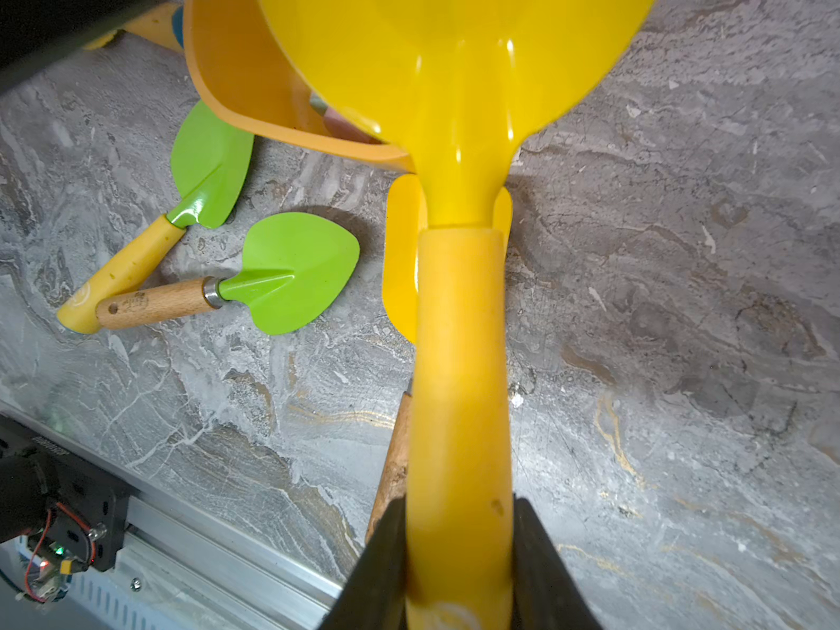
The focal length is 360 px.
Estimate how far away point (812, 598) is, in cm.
16.0
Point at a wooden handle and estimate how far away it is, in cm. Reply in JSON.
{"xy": [169, 301], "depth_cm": 23.9}
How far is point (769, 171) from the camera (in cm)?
16.1
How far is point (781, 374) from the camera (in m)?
0.161
